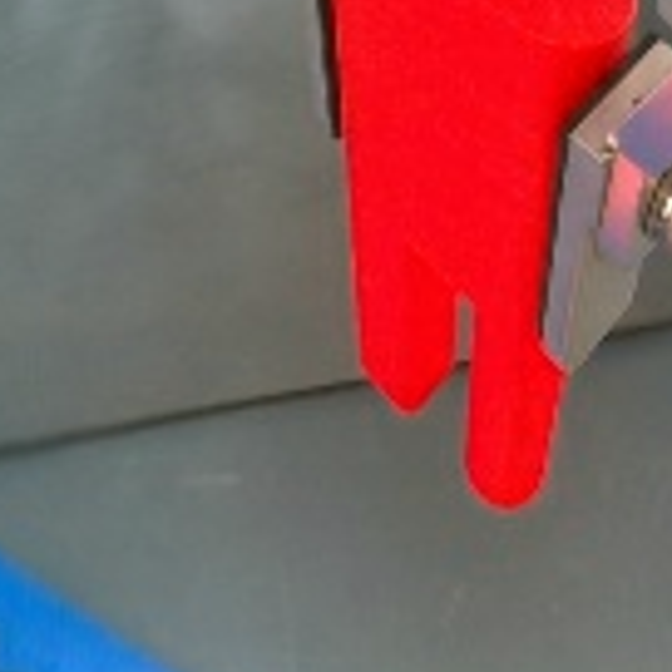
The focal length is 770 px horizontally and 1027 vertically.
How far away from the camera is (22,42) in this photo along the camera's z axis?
35.1 centimetres

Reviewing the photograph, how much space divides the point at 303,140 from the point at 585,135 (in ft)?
0.88

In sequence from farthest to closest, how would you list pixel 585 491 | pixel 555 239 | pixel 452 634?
1. pixel 585 491
2. pixel 452 634
3. pixel 555 239

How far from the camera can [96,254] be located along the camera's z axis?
367mm

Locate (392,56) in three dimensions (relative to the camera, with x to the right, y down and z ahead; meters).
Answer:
(0.010, -0.035, 0.129)

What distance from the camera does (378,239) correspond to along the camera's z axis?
6.28 inches

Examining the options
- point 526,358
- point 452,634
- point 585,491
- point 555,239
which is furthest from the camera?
point 585,491

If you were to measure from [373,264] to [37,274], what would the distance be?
247mm

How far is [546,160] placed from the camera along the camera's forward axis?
0.11 m

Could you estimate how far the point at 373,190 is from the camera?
0.500 feet

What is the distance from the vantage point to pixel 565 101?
10.7cm

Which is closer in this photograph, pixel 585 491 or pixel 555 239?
pixel 555 239

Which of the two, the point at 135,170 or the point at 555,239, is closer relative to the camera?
the point at 555,239

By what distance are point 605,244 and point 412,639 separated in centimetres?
24.6

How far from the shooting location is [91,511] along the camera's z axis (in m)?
0.37

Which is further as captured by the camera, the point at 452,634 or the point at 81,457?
the point at 81,457

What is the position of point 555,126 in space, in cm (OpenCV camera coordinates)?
(3.2, -2.3, 11.0)

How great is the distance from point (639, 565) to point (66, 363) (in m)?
0.28

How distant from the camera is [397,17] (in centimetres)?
12.3

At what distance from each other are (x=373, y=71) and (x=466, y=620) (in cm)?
24.4

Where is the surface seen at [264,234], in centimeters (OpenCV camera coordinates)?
(-3.3, -3.6, 37.0)

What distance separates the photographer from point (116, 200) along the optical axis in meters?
0.36

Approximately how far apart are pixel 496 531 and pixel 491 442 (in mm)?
201
